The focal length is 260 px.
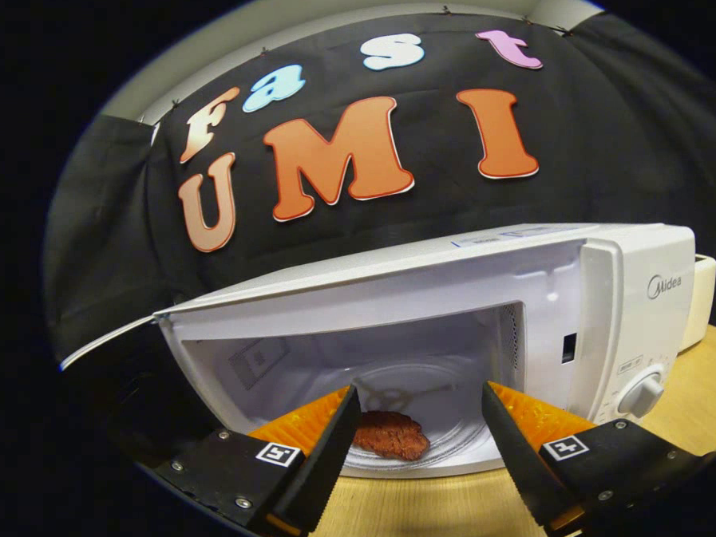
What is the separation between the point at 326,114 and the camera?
58.7 centimetres

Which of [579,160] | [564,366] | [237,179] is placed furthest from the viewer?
[237,179]

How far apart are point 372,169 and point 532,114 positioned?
0.490 meters

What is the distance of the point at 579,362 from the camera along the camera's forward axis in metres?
0.109

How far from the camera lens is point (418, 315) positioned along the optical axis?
142mm

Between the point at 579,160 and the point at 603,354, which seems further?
the point at 579,160

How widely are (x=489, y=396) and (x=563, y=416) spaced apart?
4.7 cm

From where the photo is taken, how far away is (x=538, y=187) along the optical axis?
497 millimetres

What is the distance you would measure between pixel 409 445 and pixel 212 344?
0.248 m

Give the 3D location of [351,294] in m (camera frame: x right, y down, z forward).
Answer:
(-0.004, 0.017, 0.153)

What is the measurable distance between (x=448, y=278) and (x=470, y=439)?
20.6 centimetres

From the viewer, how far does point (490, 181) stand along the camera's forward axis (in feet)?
1.722

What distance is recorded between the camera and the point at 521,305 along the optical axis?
0.125 metres

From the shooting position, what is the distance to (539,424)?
72 mm

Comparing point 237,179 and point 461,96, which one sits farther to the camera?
point 237,179

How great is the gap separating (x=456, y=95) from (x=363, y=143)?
30.0cm

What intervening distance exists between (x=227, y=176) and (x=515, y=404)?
852mm

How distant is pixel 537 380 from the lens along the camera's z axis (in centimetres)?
12.1

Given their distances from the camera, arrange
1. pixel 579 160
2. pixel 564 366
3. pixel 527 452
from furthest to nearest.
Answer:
pixel 579 160 → pixel 564 366 → pixel 527 452

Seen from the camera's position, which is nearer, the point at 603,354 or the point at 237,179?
the point at 603,354

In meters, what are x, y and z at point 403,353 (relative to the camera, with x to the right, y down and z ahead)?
(0.069, 0.156, 0.390)

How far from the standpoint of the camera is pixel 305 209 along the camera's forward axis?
0.632m

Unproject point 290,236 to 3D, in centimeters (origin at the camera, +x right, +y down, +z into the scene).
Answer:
(-18.0, -9.4, 65.3)
